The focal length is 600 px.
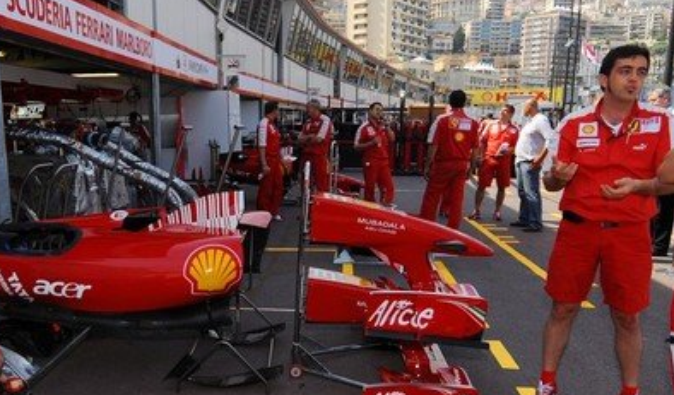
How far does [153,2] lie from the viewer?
35.7 feet

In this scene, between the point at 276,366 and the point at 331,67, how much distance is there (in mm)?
40959

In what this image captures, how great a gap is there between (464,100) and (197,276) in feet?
18.3

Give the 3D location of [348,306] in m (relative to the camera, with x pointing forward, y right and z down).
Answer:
(3.82, 0.04, 0.69)

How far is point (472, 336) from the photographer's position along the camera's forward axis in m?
3.67

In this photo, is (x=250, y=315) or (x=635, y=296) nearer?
(x=635, y=296)

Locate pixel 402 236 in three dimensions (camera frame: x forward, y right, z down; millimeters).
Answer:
(3943, 386, 254)

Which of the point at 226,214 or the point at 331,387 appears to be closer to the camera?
the point at 331,387

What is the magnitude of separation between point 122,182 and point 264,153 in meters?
2.64

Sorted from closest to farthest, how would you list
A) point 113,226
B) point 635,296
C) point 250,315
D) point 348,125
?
1. point 635,296
2. point 113,226
3. point 250,315
4. point 348,125

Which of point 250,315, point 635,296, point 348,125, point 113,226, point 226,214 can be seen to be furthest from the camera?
point 348,125

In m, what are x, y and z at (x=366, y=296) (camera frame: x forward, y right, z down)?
(3.74, 0.15, 0.61)

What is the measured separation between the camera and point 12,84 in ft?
39.7

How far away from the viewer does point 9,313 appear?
3.88 metres

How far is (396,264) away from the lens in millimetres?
4093

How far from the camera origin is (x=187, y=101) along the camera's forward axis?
14.5 m

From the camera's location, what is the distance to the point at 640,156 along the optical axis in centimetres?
345

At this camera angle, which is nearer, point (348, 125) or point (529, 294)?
point (529, 294)

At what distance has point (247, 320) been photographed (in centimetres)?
512

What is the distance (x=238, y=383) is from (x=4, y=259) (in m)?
1.79

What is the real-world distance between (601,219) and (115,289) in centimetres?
289

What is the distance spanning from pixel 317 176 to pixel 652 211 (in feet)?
21.6

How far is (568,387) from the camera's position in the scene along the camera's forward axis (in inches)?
163
